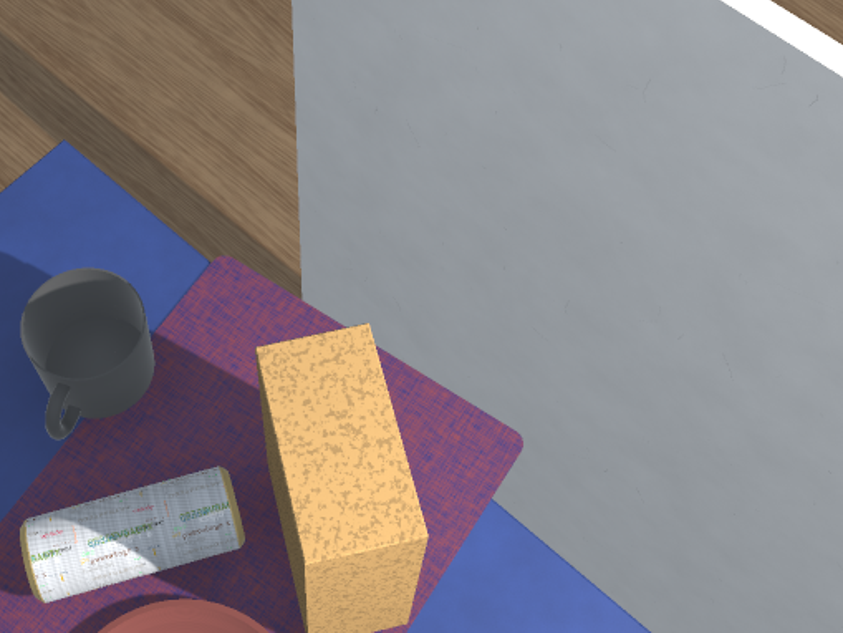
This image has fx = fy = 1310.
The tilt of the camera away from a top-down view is 26 degrees.
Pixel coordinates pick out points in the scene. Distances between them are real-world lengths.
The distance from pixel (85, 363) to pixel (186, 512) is 15.4 cm.
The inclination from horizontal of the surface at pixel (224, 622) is 29 degrees.
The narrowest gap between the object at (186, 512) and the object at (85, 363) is 4.7 cm.
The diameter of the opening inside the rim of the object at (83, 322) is 7.8 cm.
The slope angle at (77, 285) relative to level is 88 degrees.
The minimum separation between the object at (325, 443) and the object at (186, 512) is 2.5 cm.
